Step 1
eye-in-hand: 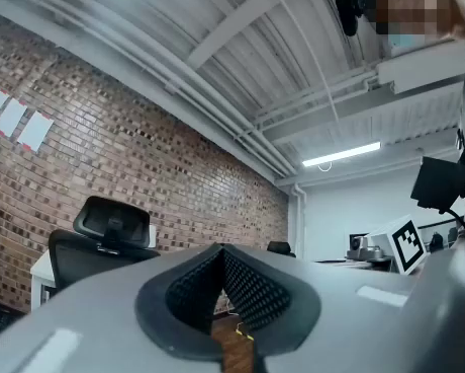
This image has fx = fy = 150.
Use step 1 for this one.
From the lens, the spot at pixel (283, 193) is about 3.52 metres away.
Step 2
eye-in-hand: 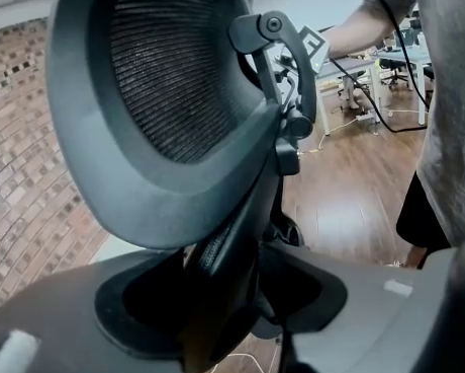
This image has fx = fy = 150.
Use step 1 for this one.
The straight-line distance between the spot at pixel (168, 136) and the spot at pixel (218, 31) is 1.14 metres.
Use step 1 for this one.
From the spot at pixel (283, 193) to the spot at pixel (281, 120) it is 1.95 metres.
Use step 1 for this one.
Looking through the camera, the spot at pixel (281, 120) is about 1.97 metres away.
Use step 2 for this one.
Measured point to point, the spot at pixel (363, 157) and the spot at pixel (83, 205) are 2.13 metres apart.
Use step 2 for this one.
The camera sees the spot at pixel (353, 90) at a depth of 1.78 metres.
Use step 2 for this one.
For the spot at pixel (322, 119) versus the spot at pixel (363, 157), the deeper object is the spot at pixel (322, 119).
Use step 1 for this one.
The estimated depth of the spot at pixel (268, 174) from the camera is 3.02 metres.
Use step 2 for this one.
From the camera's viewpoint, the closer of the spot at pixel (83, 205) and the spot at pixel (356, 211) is the spot at pixel (83, 205).
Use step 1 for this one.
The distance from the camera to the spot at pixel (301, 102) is 1.60 metres.
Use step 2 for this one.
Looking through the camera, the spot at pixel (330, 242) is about 0.89 metres away.
